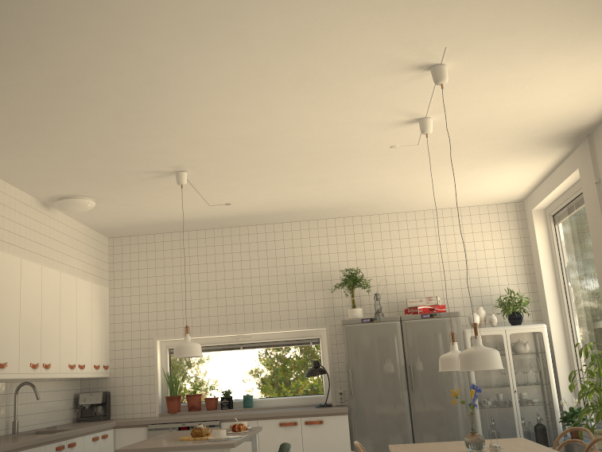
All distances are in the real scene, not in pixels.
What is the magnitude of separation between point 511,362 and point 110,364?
4.13 m

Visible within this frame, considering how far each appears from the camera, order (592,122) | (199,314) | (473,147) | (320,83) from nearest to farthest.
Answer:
1. (320,83)
2. (592,122)
3. (473,147)
4. (199,314)

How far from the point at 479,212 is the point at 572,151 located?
6.00ft

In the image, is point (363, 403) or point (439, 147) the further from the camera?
point (363, 403)

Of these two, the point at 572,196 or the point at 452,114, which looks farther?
the point at 572,196

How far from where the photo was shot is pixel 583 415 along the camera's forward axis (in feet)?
19.4

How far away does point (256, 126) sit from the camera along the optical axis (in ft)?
15.5

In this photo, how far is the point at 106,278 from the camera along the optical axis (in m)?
7.74

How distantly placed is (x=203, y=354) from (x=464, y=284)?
2.90m

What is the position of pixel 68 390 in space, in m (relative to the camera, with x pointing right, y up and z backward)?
(-2.41, -1.70, -7.25)

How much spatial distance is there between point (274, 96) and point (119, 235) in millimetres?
4142

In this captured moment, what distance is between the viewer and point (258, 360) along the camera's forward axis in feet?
25.2

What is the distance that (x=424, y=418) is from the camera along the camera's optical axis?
6.77 m

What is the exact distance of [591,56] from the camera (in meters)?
4.04

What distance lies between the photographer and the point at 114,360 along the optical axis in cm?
760

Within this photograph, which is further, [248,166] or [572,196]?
[572,196]

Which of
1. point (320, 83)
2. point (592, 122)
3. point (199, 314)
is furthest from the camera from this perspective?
point (199, 314)

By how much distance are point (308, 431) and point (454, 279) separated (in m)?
2.21

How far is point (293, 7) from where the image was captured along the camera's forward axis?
10.6 feet

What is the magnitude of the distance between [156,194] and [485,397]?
11.9ft

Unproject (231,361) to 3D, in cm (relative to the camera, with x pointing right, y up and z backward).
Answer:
(-76, -147, -769)

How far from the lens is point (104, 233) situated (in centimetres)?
764

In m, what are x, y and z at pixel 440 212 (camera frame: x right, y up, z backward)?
(1.49, 0.14, -7.67)
